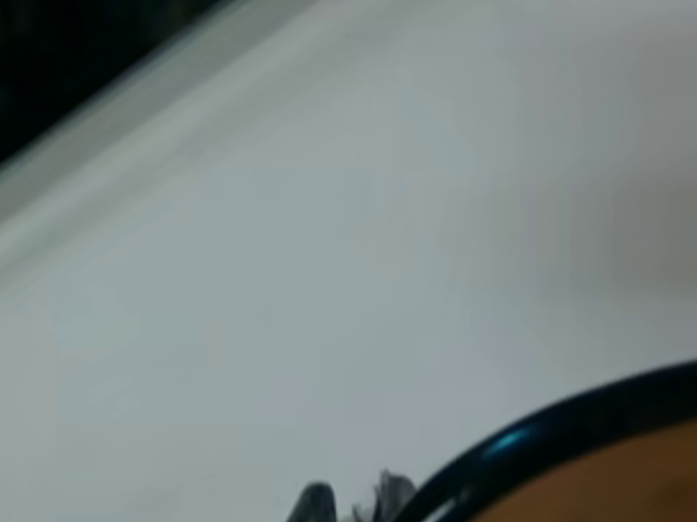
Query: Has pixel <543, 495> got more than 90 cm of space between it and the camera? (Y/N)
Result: N
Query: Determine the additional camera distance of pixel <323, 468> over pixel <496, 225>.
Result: 12.4 cm
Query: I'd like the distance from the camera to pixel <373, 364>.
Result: 45.7 cm
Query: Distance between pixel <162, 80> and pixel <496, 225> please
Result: 18.7 cm
